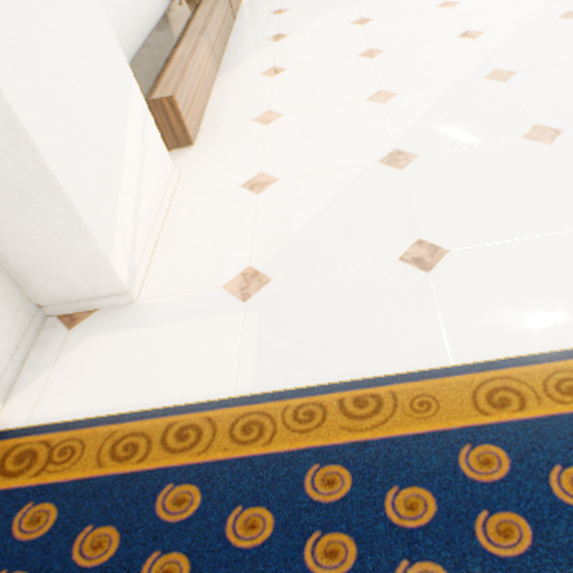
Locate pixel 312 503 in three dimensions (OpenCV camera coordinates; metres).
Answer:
(0.08, 0.59, 1.50)

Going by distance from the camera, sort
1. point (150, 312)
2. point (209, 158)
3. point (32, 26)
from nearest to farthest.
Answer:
point (32, 26), point (150, 312), point (209, 158)

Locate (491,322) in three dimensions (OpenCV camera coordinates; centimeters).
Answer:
(72, 12, 175)

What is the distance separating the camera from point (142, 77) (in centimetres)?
319

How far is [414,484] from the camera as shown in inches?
57.4

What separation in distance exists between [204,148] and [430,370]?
208 centimetres

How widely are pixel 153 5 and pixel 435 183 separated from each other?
3025 mm

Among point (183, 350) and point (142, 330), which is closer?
point (183, 350)

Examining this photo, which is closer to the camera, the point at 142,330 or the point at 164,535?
the point at 164,535

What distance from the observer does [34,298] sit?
7.51 feet

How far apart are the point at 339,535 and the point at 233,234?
143cm

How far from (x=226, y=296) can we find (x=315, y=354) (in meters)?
0.51

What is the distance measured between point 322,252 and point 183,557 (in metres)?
1.21

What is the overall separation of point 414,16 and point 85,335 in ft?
11.6

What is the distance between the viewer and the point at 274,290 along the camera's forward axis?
213 centimetres

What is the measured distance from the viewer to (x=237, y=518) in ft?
5.03

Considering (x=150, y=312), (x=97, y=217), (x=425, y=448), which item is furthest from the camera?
(x=150, y=312)

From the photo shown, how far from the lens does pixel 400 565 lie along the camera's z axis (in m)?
1.34

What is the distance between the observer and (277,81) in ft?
11.8

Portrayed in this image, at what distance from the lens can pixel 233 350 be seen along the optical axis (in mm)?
1964

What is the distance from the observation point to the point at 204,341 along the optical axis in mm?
2033

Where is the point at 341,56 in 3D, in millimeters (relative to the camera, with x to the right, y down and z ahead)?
(421, -1761, 3683)

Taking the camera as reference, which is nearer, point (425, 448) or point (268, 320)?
point (425, 448)
